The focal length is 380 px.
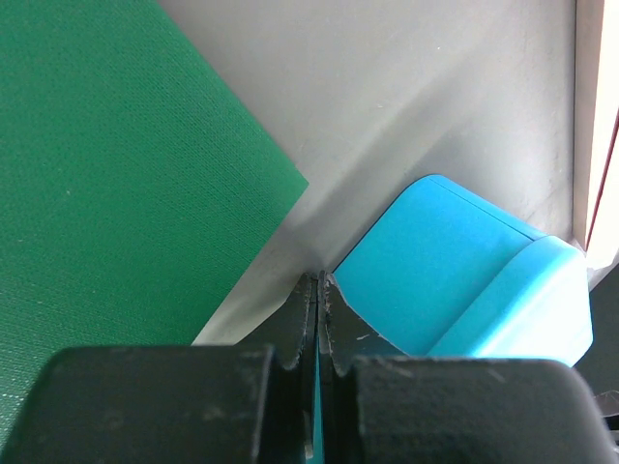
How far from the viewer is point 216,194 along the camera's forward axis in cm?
9.6

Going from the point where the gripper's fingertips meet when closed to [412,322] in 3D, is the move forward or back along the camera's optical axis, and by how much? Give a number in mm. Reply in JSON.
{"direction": "back", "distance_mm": 18}

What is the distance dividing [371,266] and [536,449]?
0.120m

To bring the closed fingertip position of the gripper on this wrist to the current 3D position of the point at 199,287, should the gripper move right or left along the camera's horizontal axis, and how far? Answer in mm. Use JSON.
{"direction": "left", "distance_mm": 32}

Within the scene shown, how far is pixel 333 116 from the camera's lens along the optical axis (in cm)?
11.3

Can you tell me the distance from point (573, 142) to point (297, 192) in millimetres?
204

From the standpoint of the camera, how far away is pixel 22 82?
6.2 cm

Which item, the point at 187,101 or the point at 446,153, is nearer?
the point at 187,101

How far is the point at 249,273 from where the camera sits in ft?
0.425

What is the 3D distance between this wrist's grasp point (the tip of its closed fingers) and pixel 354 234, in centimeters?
2.4

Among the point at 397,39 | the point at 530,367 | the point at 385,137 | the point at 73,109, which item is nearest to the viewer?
the point at 530,367

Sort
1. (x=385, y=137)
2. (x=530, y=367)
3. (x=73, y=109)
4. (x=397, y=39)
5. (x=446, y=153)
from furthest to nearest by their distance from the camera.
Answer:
(x=446, y=153)
(x=385, y=137)
(x=397, y=39)
(x=73, y=109)
(x=530, y=367)

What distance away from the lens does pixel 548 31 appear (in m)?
0.152

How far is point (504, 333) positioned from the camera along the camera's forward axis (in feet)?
0.381

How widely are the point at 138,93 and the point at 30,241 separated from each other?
0.115 ft

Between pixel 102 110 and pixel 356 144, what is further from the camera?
pixel 356 144

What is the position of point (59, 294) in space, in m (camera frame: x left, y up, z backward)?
(0.053, -0.013, -0.078)

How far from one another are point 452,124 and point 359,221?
53mm

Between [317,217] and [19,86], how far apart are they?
0.090 meters

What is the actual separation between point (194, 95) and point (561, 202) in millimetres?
287

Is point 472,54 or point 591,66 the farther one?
point 591,66

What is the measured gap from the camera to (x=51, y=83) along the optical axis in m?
0.064

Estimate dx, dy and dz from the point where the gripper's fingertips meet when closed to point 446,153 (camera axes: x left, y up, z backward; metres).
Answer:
(-0.054, 0.052, -0.009)

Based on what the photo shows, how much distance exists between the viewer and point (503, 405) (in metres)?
0.031

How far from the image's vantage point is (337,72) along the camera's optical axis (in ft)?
0.344

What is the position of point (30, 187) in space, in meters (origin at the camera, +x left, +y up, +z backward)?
(0.051, 0.008, -0.068)

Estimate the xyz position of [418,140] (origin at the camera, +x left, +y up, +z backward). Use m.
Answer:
(-0.039, 0.035, -0.142)
